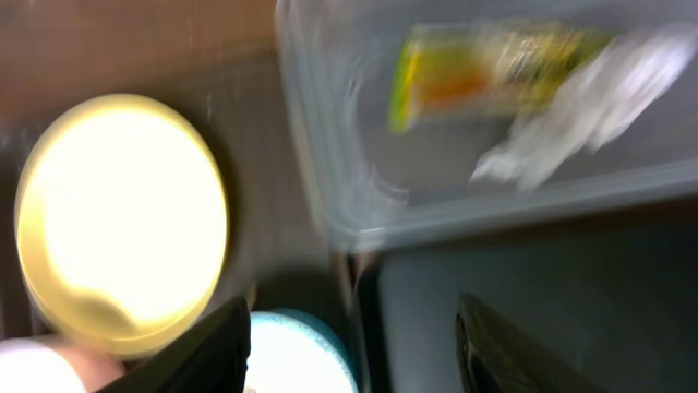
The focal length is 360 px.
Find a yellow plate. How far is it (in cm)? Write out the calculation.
Location: (122, 207)
Endpoints: (81, 340), (160, 104)
Size in pixels = √((160 - 81)² + (340 - 104)²) = 249 px
Real size ≈ 19.6 cm
Depth = focal length · real size / size in pixels = 360 · 19.6 / 249 = 28.3 cm
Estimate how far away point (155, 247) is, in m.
0.282
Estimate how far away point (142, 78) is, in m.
0.294
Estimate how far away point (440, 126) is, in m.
0.242
